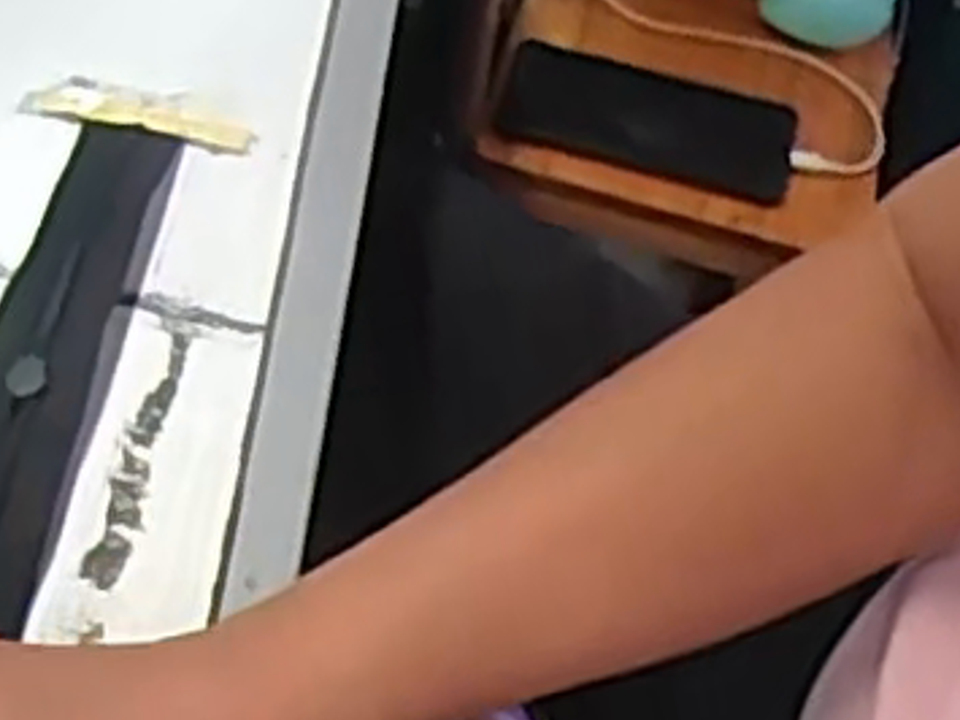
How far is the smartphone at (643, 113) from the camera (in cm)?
98.3
